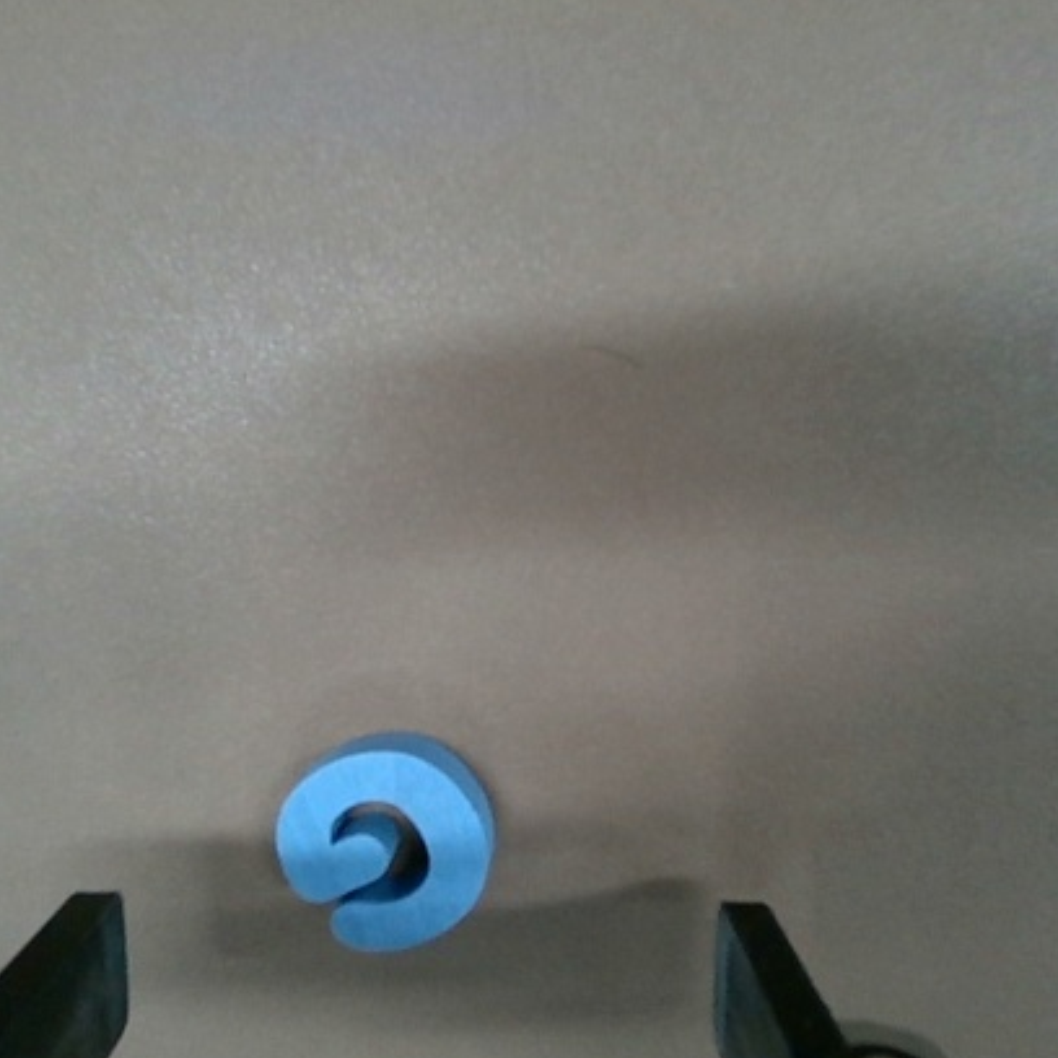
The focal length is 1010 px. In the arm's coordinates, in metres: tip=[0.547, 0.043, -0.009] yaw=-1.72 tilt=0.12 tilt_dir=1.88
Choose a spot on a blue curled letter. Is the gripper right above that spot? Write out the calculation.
Blue curled letter: pixel (385, 841)
Spot straight below the gripper: (422, 948)
Gap right in the image: about -0.003 m
Gap up in the image: about 0.022 m
Image right, in the arm's axes = (cos(yaw), sin(yaw)) = (cos(-1.72), sin(-1.72)) = (-0.149, -0.989)
Image up, in the arm's axes = (-sin(yaw), cos(yaw)) = (0.989, -0.149)
Move = gap right * image right + gap up * image up = -0.003 * (-0.149, -0.989) + 0.022 * (0.989, -0.149) = (0.022, 0.000) m
New position = tip + move = (0.547, 0.043) + (0.022, 0.000) = (0.569, 0.043) m
Distance to move = sqrt(0.022^2 + 0.000^2) = 0.022 m
Lined up (within 0.02 m)? 0.022 >= 0.02, so no
